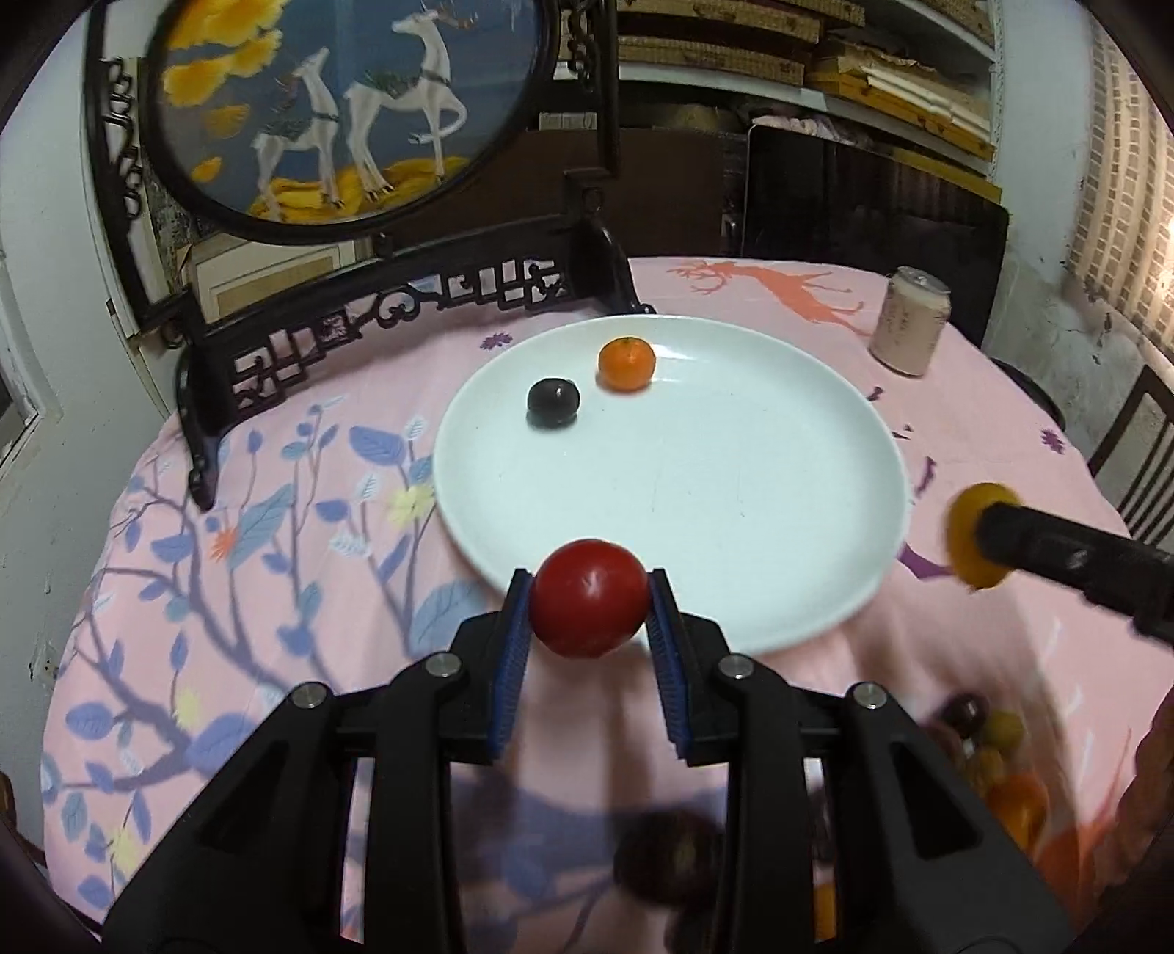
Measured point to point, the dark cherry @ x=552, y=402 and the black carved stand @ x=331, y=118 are 10 in apart.
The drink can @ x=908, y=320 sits 12 in from the camera.
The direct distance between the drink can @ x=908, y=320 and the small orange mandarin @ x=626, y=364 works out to 10 in.
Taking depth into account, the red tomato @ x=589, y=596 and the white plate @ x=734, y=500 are 6 in apart.
